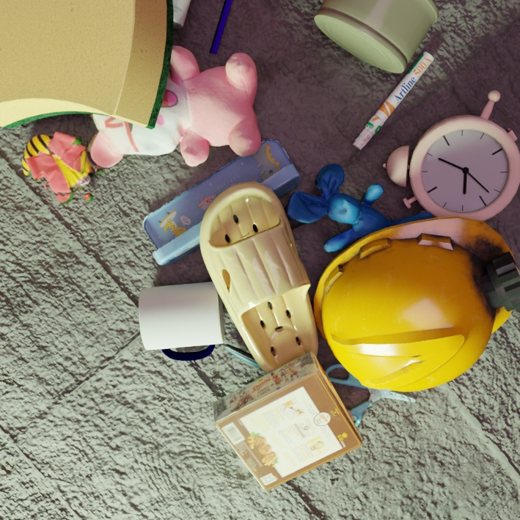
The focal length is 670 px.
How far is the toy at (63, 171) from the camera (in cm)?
84.8
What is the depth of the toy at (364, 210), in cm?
83.1
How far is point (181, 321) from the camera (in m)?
0.818
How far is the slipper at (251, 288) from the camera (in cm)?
80.2
